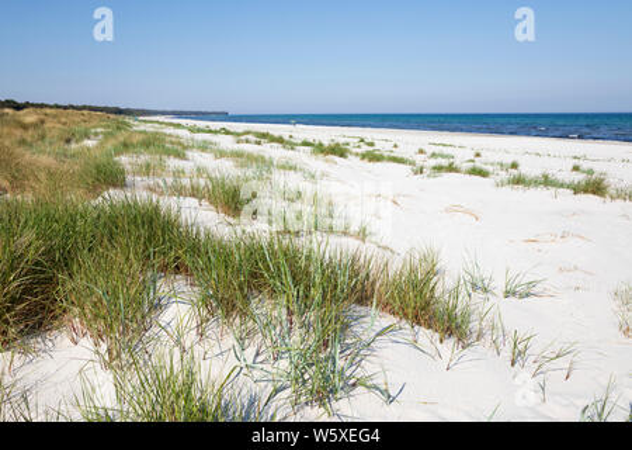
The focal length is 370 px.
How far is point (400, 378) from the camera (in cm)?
182.2
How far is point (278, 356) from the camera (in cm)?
183.1
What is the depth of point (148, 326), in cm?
194.5
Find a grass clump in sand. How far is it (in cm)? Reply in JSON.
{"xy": [169, 394], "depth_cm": 145.7}
